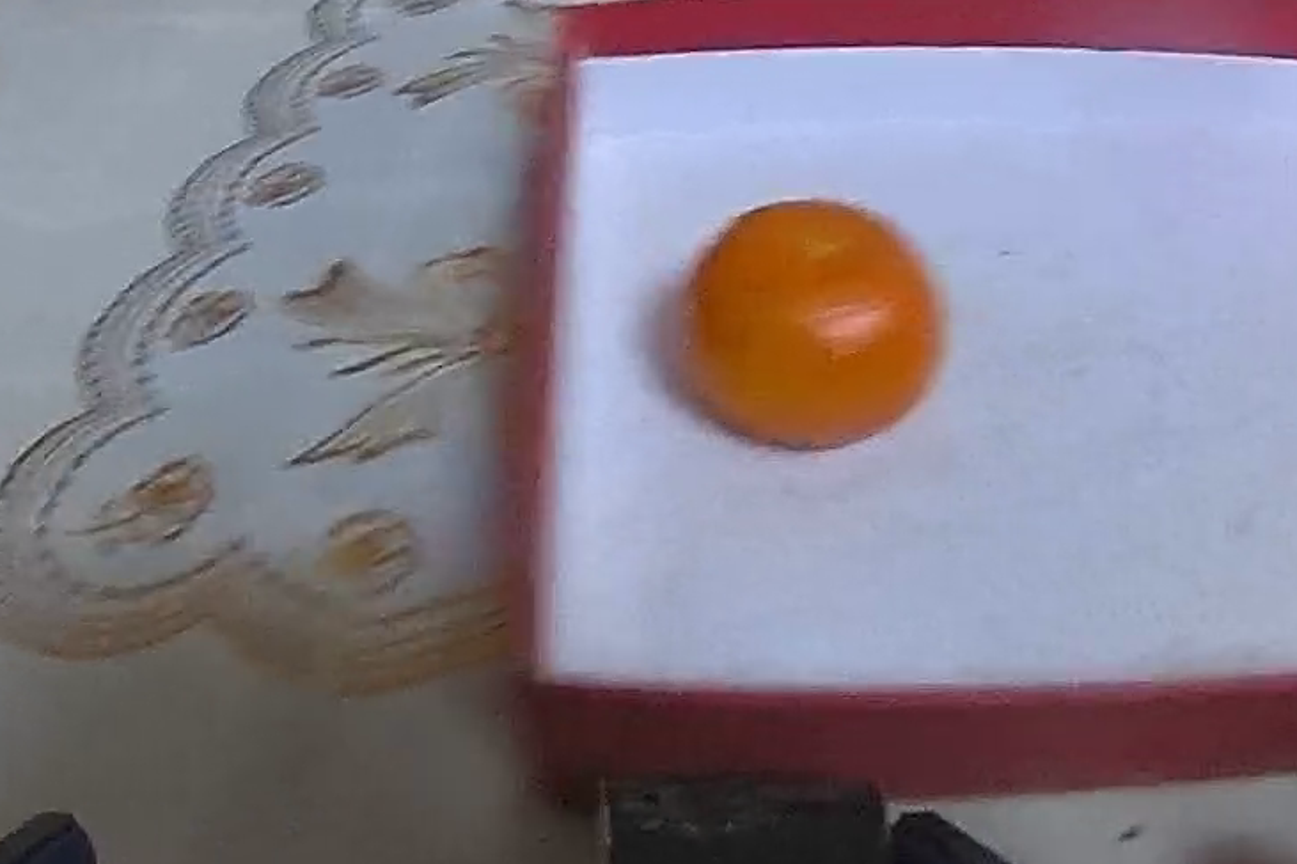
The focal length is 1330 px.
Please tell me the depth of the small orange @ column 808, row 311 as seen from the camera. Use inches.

8.1 inches

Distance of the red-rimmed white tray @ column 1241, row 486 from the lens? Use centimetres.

20.5 centimetres

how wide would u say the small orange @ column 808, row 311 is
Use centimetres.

4.3 centimetres

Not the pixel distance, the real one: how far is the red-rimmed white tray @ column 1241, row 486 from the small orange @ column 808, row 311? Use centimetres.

8.5 centimetres

